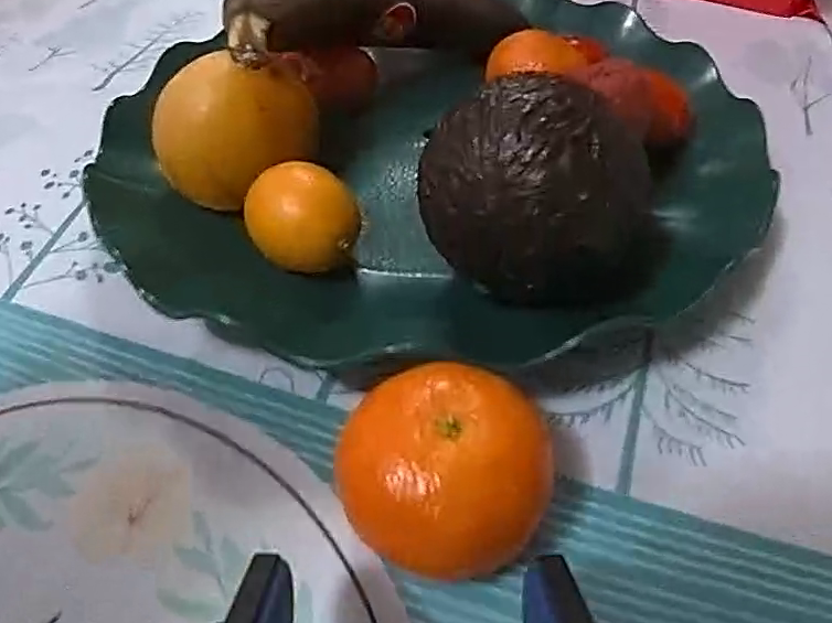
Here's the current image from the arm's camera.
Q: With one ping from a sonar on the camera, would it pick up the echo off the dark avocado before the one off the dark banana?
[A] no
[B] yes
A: [B]
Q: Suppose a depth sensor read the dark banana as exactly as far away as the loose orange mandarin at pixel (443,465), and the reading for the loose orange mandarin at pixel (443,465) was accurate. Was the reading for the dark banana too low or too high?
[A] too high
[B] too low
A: [B]
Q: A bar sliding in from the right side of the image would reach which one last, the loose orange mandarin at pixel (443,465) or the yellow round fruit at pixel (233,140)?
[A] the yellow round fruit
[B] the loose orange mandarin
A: [A]
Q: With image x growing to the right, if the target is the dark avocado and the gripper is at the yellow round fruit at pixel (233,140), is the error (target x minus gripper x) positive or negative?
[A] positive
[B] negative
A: [A]
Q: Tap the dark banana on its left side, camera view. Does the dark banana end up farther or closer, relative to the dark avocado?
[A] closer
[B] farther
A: [A]
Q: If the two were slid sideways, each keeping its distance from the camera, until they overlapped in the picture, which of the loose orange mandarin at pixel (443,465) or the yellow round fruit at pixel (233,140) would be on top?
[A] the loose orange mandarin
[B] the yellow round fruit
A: [A]
